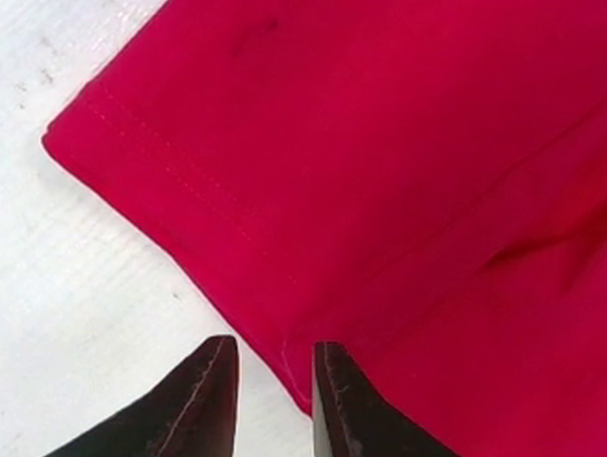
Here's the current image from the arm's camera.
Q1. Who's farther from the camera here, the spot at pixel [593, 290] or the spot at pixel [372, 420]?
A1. the spot at pixel [593, 290]

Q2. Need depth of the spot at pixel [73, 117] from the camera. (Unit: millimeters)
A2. approx. 223 millimetres

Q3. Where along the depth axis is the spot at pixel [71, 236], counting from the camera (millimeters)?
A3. approx. 242 millimetres

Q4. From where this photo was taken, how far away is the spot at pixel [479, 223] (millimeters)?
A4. approx. 221 millimetres

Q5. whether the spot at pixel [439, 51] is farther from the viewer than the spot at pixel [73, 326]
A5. no

